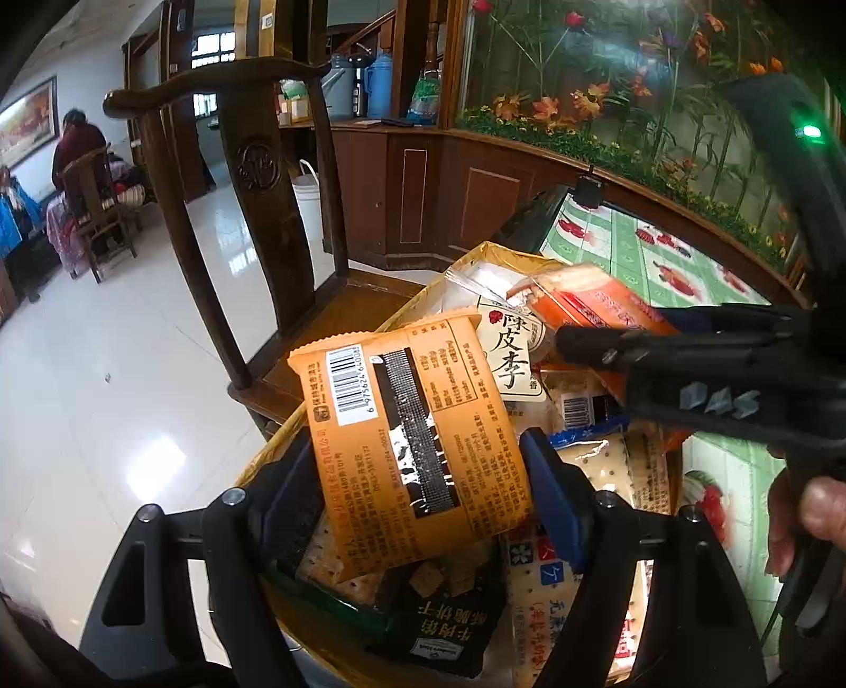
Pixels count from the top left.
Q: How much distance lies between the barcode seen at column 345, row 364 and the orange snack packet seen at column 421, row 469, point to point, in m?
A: 0.047m
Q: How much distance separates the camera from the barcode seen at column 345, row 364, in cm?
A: 11.8cm
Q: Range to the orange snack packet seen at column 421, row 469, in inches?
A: 3.9in
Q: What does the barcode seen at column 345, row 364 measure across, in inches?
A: 0.6in
